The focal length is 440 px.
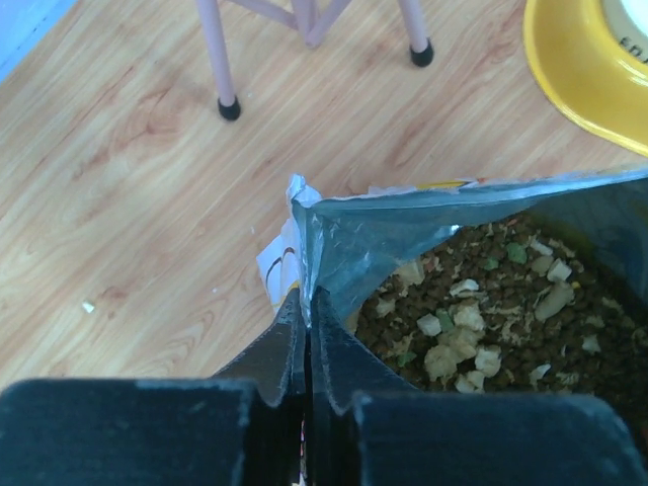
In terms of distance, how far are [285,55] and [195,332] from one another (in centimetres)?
26.7

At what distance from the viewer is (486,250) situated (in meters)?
0.270

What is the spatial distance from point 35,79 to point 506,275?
1.527ft

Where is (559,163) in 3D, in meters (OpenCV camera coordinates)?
(0.200, -0.068, 0.375)

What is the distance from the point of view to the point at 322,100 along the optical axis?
0.398 m

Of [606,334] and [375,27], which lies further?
[375,27]

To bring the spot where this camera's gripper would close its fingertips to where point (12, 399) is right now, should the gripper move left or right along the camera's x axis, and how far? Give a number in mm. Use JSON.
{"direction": "left", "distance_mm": 18}

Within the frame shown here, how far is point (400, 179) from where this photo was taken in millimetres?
386

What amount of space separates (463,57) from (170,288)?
1.098 feet

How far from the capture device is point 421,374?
0.258 meters

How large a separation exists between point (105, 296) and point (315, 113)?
0.845 ft

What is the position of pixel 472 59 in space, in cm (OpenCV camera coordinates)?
(13.0, -16.2, 38.9)

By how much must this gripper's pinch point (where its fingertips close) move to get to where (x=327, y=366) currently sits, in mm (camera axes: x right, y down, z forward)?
(6, 5, -65)

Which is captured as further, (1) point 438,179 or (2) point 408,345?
(1) point 438,179

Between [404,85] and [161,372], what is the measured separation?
339 mm

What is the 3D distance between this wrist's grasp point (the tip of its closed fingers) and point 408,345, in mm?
133

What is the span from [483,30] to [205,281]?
13.17 inches

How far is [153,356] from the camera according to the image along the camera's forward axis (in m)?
0.394

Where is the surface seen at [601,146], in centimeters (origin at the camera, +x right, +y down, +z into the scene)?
(23.4, -8.2, 37.3)

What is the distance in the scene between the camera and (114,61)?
0.419 meters

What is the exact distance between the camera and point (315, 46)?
14.98 inches

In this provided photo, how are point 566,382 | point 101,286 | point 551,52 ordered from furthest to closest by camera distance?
point 101,286
point 551,52
point 566,382

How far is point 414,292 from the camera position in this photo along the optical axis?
26.6 cm

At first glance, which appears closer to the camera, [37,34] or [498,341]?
[498,341]

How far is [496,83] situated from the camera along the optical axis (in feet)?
1.264

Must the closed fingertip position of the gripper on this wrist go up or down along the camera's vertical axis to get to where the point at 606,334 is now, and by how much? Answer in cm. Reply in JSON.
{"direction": "down", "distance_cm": 3.4}

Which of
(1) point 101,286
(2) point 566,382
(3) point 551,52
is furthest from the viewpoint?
(1) point 101,286
